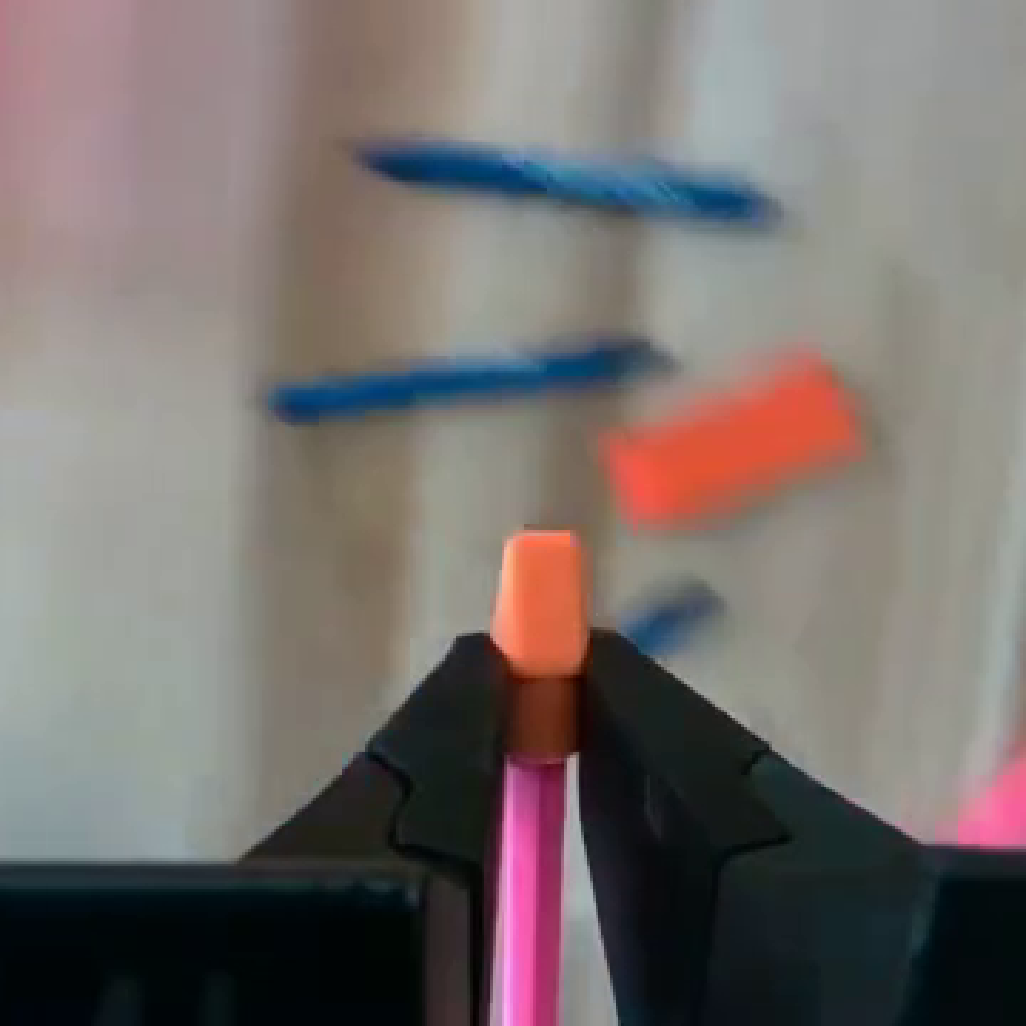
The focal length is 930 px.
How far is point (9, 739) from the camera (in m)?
0.228
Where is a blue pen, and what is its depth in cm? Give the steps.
Pixel: (636, 186)
Endpoints: (362, 160), (773, 199)
Apparent span = sqrt((773 - 362)^2 + (199 - 160)^2) = 413 px
Real span ≈ 9.1 cm
Distance = focal length * real span / apparent span = 930 * 9.1 / 413 = 20.5 cm
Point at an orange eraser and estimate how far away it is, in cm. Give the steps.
Pixel: (693, 465)
Endpoints: (615, 494), (847, 397)
Apparent span = sqrt((847 - 615)^2 + (494 - 397)^2) = 251 px
Real span ≈ 5.3 cm
Distance = focal length * real span / apparent span = 930 * 5.3 / 251 = 19.6 cm
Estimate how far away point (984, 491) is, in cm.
19.5
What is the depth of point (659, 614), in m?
0.206
